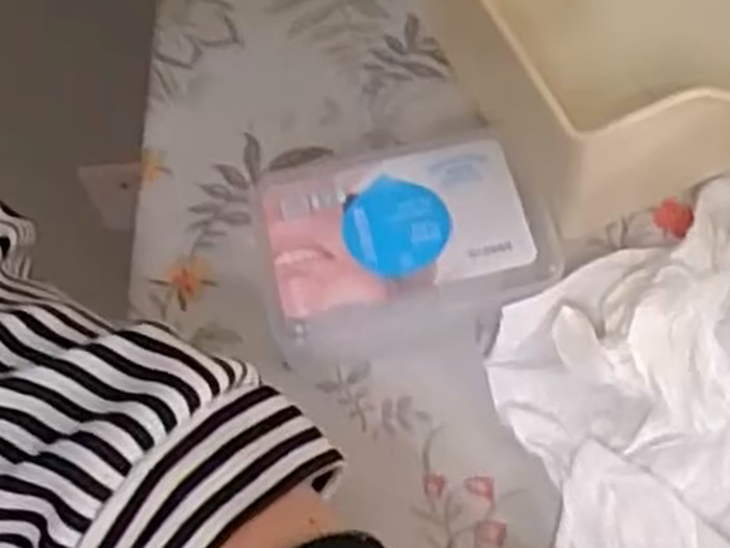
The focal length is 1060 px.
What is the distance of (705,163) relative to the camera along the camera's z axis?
0.35 metres

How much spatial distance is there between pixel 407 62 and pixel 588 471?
0.17m

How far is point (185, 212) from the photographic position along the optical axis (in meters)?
0.38

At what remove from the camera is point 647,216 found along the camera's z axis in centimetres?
35.7

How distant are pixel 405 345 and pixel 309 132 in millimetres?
99

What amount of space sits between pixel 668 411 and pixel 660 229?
7.0 cm

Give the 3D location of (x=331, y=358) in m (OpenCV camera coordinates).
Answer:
(-0.011, 0.027, 0.337)

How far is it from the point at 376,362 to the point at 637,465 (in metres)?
0.09

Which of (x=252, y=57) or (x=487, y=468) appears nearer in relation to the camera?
(x=487, y=468)

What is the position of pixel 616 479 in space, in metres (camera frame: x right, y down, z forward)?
(0.073, 0.060, 0.310)

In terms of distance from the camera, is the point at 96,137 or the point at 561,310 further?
the point at 96,137

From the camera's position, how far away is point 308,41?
41.1 cm

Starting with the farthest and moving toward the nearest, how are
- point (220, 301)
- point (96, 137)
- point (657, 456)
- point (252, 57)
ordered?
point (96, 137)
point (252, 57)
point (220, 301)
point (657, 456)

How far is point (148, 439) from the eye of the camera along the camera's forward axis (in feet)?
0.82

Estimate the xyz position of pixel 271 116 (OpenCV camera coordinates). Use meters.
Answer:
(-0.035, -0.059, 0.395)

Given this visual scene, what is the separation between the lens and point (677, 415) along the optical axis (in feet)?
1.03

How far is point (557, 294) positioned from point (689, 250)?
0.04m

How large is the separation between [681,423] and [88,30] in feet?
1.84

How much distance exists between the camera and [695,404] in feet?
1.02

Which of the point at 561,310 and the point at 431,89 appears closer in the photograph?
the point at 561,310

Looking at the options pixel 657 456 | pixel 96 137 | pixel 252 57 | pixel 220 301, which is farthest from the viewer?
pixel 96 137

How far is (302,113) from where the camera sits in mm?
395

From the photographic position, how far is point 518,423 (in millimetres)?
324
